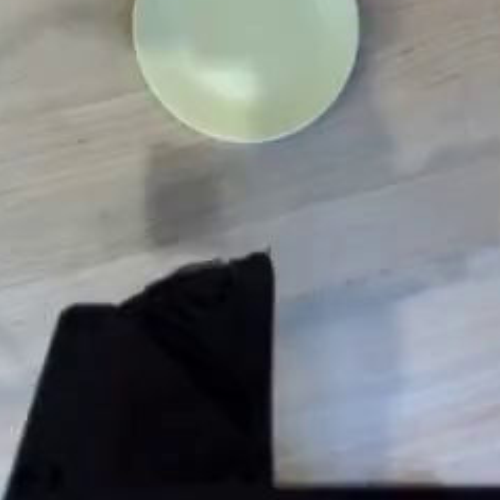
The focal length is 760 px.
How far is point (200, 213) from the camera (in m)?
0.41
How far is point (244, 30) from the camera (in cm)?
39.3
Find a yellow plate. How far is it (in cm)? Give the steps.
Position in the image: (244, 1)
Edges: (133, 27), (358, 27)
Size in the image = 358 − 133 = 225 px
Actual size ≈ 11.5 cm
Distance from the camera = focal length × actual size ÷ size in the image = 760 × 11.5 ÷ 225 = 38.8 cm
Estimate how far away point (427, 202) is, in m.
0.42
